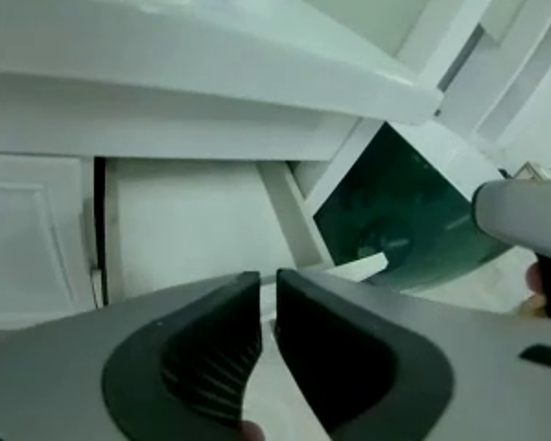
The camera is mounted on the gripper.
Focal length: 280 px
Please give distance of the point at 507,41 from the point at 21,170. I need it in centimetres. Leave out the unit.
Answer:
228.2
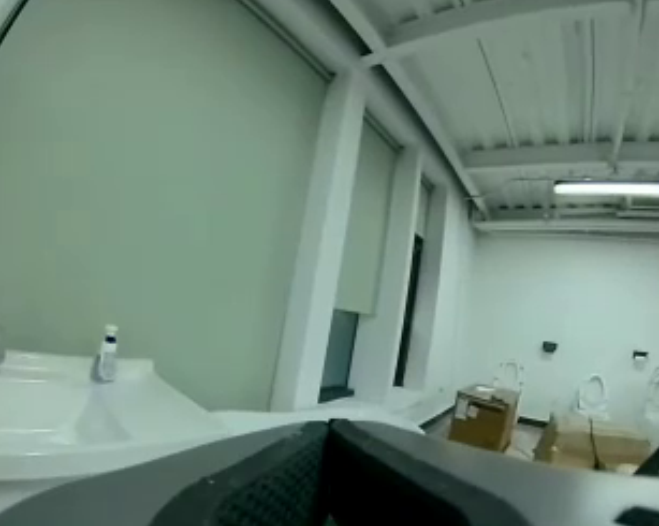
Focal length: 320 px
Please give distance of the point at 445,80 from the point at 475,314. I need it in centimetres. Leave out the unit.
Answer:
284.5
